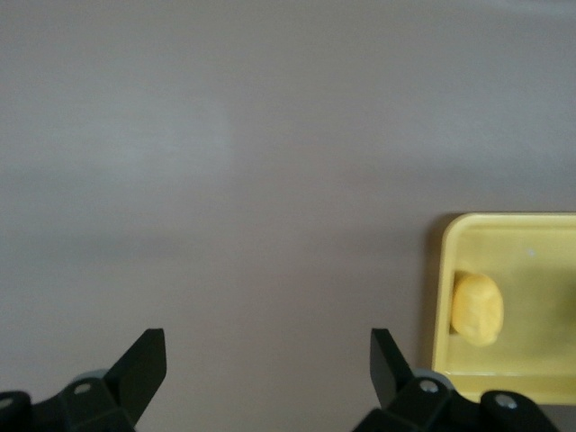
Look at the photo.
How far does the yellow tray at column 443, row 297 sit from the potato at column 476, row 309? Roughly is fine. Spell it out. Forty-two millimetres.
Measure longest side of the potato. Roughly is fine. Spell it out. Ninety-one millimetres.
